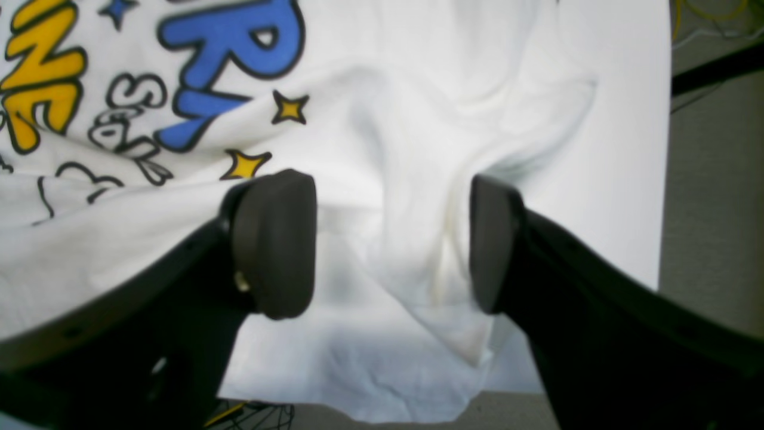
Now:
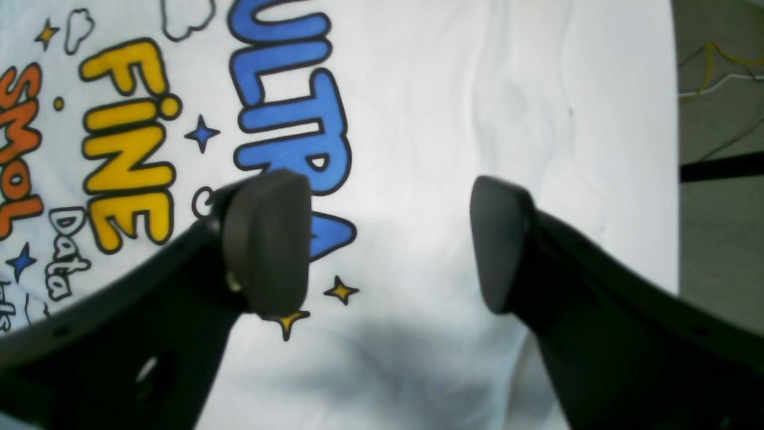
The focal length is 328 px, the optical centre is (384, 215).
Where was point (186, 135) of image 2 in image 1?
[99, 11]
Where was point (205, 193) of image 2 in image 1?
[125, 82]
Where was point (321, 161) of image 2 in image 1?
[268, 37]
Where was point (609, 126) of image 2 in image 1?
out of view
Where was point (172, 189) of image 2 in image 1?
[84, 78]
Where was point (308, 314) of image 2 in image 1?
hidden
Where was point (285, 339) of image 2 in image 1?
hidden
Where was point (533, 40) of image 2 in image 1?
out of view
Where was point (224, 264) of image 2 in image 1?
on the gripper
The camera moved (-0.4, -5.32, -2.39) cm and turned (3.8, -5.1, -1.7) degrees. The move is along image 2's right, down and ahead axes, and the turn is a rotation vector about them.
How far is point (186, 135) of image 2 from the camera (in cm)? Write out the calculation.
Match in image 1: (99, 11)
Lens distortion: small
With the camera's turn undone = (99, 11) rotated by (-3.8, 5.1, 1.7) degrees = (161, 45)
Shift in y = 45 - 135 = -90 px
Pixels from centre = 45 - 215 = -170 px
Depth = (focal length * move down - pixels from centre * move ahead) / shift = (328 * (-5.32) - (-170) * (-2.39)) / (-90) = (-1744.96 - 406.3) / (-90) = -2151.26 / (-90) = 23.9 cm
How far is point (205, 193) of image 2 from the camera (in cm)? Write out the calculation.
Match in image 1: (125, 82)
Lens distortion: small
With the camera's turn undone = (125, 82) rotated by (-3.8, 5.1, 1.7) degrees = (178, 107)
Shift in y = 107 - 193 = -86 px
Pixels from centre = 107 - 215 = -108 px
Depth = (focal length * move down - pixels from centre * move ahead) / shift = (328 * (-5.32) - (-108) * (-2.39)) / (-86) = (-1744.96 - 258.12) / (-86) = -2003.08 / (-86) = 23.3 cm
